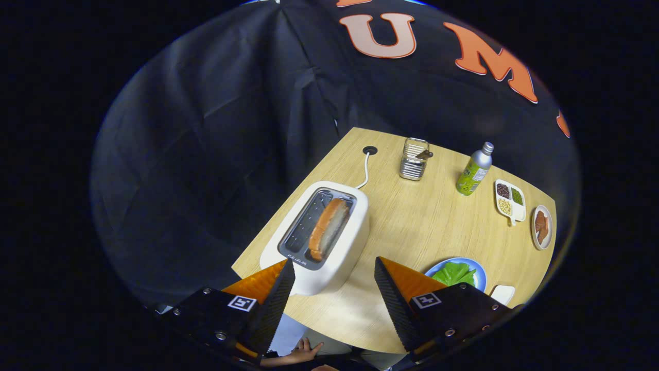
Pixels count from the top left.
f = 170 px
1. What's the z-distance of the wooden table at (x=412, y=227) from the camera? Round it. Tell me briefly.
39 cm from the camera.
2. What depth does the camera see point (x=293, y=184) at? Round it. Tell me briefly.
Approximately 102 cm.
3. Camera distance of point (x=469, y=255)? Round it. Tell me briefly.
Somewhere near 30 cm.
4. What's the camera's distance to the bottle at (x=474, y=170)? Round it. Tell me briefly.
33 cm.
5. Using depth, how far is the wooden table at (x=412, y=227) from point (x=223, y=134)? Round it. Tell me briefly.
About 77 cm, straight-line.
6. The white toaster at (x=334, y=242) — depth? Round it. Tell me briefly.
Close to 23 cm.
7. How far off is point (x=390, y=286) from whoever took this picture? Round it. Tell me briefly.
Maybe 9 cm.
